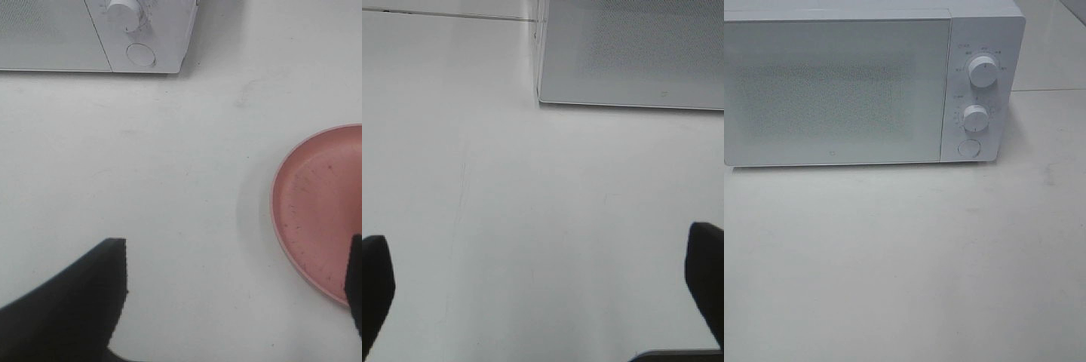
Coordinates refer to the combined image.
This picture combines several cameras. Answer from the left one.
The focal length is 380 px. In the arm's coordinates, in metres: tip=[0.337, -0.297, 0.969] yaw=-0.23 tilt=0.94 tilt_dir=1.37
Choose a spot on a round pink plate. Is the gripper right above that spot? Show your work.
Round pink plate: at (320, 210)
Going straight down, the gripper lands at: (242, 357)
Error right in the image ≈ 0.083 m
Error up in the image ≈ 0.133 m
Image right, in the arm's axes = (cos(yaw), sin(yaw)) = (cos(-0.23), sin(-0.23)) = (0.974, -0.228)
Image up, in the arm's axes = (-sin(yaw), cos(yaw)) = (0.228, 0.974)
Move = error right · image right + error up · image up = 0.083 · (0.974, -0.228) + 0.133 · (0.228, 0.974) = (0.111, 0.111) m
New position = tip + move = (0.337, -0.297) + (0.111, 0.111) = (0.448, -0.186) m
Distance to move = √(0.111² + 0.111²) = 0.157 m
Lined up (within 0.02 m)? 0.157 ≥ 0.02, so no
